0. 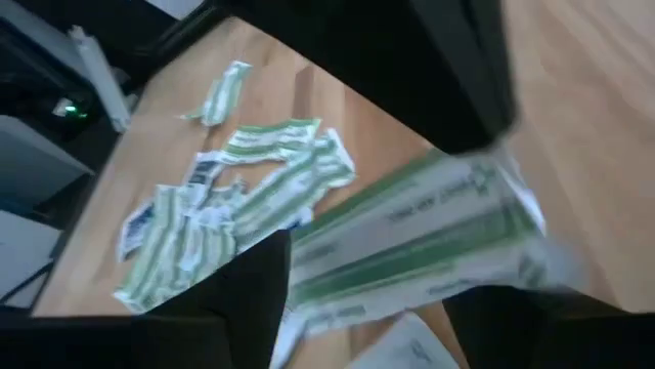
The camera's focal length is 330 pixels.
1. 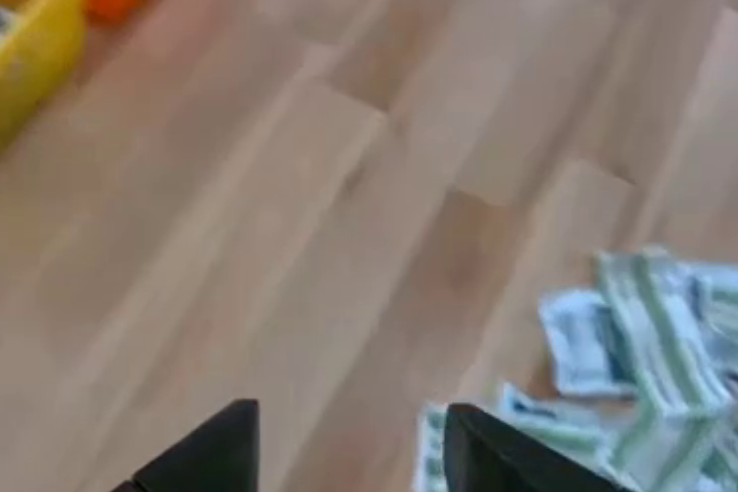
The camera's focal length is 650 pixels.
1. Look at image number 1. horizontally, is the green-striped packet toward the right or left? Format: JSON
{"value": "right"}
